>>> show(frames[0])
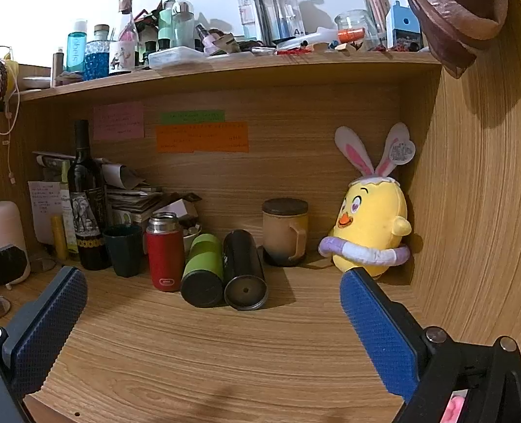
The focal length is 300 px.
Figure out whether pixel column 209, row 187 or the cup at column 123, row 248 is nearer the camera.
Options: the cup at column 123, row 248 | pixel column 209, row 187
the cup at column 123, row 248
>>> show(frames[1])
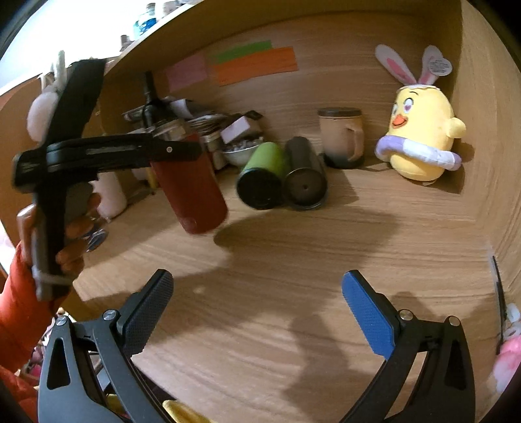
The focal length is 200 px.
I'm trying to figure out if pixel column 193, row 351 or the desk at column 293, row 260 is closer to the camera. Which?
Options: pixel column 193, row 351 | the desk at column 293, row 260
pixel column 193, row 351
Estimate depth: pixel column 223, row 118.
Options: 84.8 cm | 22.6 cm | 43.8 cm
43.8 cm
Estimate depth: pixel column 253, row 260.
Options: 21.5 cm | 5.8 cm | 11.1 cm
21.5 cm
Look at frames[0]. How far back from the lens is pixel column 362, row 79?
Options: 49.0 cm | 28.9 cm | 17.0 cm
49.0 cm
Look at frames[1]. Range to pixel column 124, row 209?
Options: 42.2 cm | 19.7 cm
42.2 cm
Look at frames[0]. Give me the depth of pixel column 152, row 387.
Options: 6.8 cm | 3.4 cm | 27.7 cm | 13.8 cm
27.7 cm
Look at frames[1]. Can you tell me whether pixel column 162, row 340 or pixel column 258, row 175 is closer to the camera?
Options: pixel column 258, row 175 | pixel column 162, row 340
pixel column 162, row 340
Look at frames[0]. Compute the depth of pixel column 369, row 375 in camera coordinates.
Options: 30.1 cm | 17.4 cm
30.1 cm
